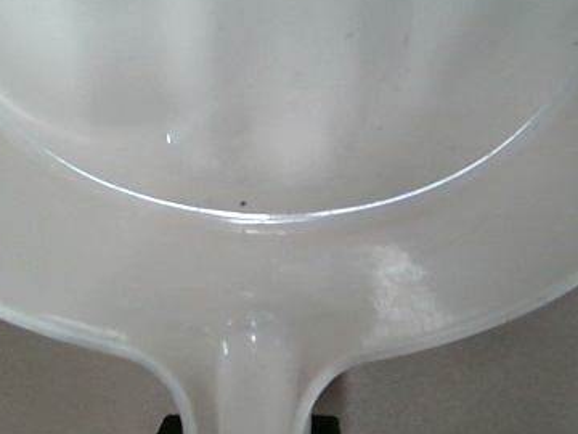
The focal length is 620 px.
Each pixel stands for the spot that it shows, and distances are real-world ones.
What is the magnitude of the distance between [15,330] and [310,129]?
12.5cm

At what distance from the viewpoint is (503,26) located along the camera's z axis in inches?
6.52

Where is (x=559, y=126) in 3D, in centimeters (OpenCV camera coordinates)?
(7.1, -2.4, 16.4)

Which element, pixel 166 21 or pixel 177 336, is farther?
pixel 166 21

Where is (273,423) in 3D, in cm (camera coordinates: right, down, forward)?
(-0.3, 4.7, 13.9)

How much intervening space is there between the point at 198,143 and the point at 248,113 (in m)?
0.017

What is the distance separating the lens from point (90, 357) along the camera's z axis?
0.214 m

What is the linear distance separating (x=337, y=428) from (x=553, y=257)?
0.214 feet

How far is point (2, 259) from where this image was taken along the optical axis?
14.4 centimetres

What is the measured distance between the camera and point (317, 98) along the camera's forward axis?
17.4 centimetres

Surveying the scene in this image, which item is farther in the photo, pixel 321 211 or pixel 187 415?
pixel 321 211

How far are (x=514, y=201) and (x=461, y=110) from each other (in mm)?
30

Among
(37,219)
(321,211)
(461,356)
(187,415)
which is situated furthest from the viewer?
(461,356)

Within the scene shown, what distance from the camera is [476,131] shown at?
0.171 metres

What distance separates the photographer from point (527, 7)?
164 mm

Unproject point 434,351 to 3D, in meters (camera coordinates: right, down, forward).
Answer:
(0.048, 0.045, 0.206)

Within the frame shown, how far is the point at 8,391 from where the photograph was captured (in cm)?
22.1

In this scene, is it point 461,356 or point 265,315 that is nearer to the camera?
point 265,315

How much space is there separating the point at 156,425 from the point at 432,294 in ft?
0.403

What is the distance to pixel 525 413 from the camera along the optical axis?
0.211 meters

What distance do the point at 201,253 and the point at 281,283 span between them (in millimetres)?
24

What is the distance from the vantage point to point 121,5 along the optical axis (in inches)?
6.65

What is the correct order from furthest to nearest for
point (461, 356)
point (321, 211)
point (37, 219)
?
point (461, 356) → point (321, 211) → point (37, 219)
